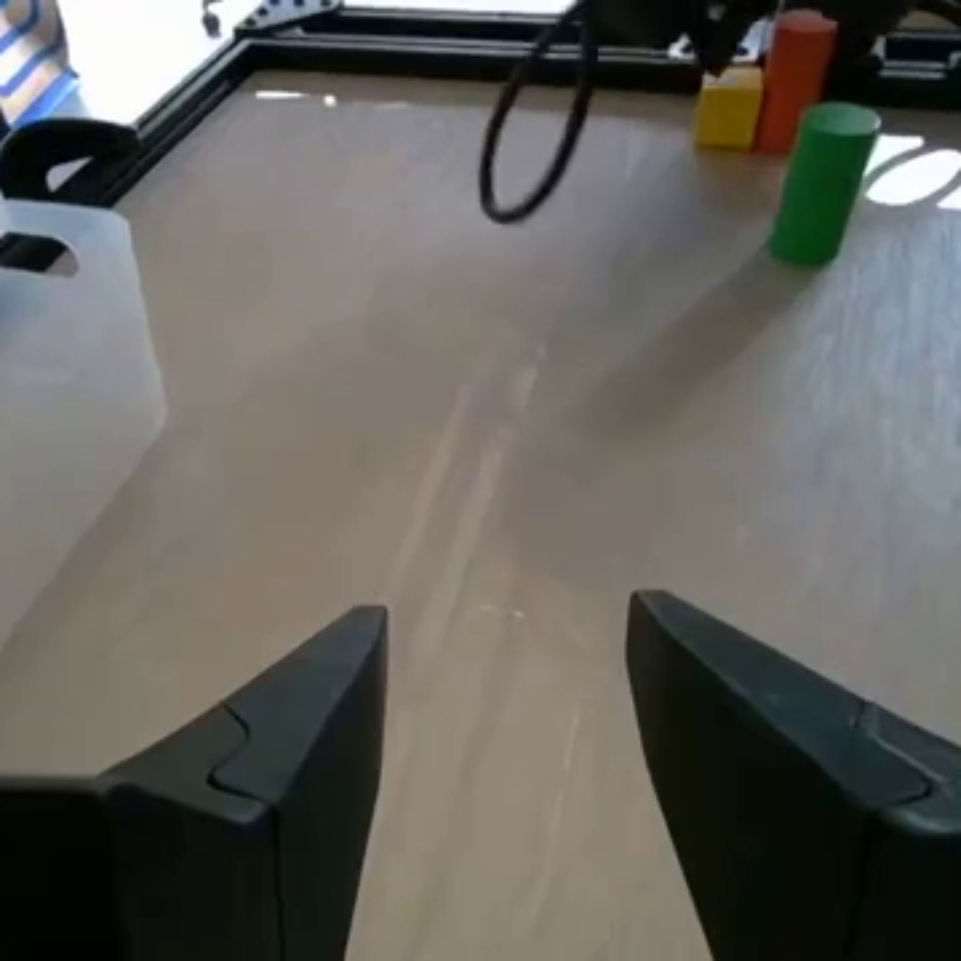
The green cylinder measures 2.8 cm across.
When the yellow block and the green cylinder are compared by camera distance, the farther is the yellow block.
